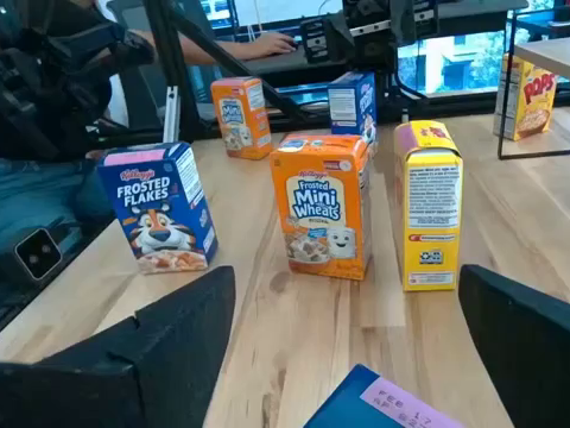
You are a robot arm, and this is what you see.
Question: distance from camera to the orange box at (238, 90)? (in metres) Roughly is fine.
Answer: The range from the camera to the orange box at (238, 90) is 0.59m.

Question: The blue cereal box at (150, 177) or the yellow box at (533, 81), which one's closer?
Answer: The nearer to the camera, of the yellow box at (533, 81) and the blue cereal box at (150, 177), is the blue cereal box.

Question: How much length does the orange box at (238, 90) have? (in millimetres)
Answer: Measured end to end, the orange box at (238, 90) is approximately 128mm.

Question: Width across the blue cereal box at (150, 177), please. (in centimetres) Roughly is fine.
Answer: The blue cereal box at (150, 177) is roughly 8cm across.

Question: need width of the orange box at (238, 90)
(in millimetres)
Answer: A grasp on the orange box at (238, 90) requires a jaw opening of about 83mm.

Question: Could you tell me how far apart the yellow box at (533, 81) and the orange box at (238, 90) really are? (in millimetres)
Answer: The straight-line distance between the yellow box at (533, 81) and the orange box at (238, 90) is 423mm.

